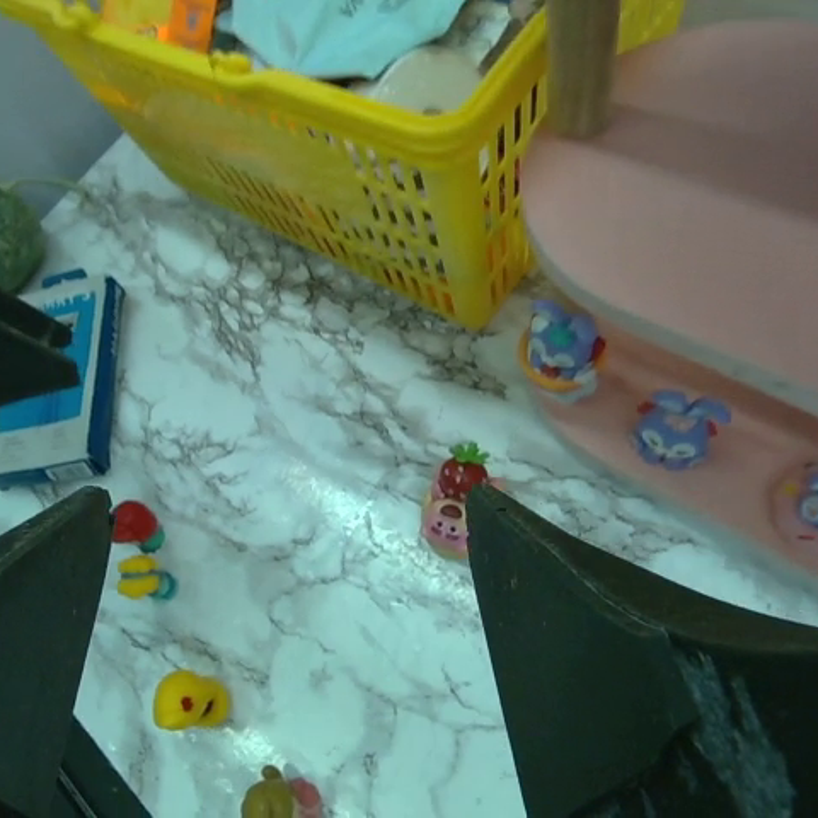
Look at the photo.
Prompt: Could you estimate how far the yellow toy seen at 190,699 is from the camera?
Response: About 41.5 centimeters.

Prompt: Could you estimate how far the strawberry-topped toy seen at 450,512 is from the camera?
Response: About 42.7 centimeters.

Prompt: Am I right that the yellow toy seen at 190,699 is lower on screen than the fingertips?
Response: Yes.

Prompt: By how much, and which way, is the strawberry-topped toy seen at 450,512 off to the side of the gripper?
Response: Right 9.5 centimeters.

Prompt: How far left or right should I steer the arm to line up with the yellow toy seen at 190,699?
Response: Left 7.0 centimeters.

